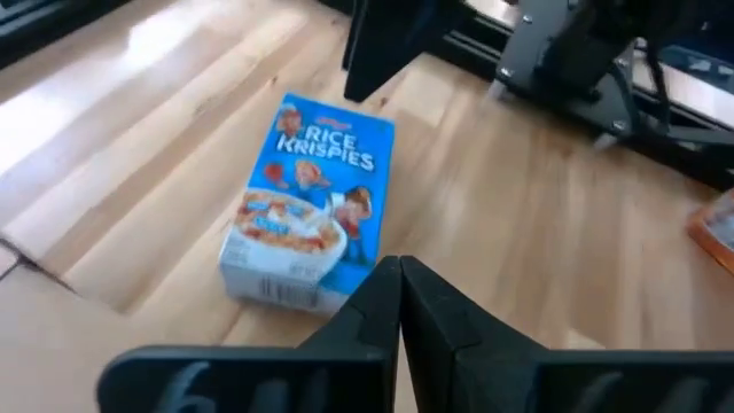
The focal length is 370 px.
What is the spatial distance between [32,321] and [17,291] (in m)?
0.018

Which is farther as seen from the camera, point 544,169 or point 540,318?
point 544,169

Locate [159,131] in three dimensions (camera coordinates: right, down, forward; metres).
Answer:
(-0.134, -0.050, 0.237)

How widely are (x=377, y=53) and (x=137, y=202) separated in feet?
0.514

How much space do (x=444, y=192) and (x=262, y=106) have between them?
0.468 ft

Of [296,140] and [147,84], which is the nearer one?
[296,140]

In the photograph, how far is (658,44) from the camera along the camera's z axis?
0.263m

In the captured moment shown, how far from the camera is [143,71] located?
26.1 cm

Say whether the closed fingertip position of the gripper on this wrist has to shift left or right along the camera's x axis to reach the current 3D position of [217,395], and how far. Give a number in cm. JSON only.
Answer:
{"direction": "left", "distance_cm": 2.4}

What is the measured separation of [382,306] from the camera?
7.2cm

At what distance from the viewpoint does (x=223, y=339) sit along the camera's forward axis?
7.14 inches

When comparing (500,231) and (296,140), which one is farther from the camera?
(500,231)

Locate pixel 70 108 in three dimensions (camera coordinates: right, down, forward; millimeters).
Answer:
(-190, -64, 234)

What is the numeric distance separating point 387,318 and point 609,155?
321mm

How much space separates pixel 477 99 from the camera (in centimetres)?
31.5

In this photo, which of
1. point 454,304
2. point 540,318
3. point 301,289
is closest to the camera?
point 454,304

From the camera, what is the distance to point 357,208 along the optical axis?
0.603ft

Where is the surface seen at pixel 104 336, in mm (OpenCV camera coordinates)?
(-124, 60, 172)

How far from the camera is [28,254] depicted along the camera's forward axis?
183 millimetres

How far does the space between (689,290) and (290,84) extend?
12.59 inches

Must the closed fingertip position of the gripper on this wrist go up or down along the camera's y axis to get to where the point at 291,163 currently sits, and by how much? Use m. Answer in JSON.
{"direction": "up", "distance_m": 0.043}

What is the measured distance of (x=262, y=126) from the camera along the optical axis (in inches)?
10.03

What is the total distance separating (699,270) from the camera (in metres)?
0.264

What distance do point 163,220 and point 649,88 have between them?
40.7 cm

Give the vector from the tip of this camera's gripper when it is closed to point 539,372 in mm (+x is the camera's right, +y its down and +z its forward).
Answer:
(7, -3, -73)

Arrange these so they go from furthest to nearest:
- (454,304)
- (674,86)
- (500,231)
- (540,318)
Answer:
(674,86) → (500,231) → (540,318) → (454,304)

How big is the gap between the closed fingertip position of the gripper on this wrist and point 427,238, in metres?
0.127
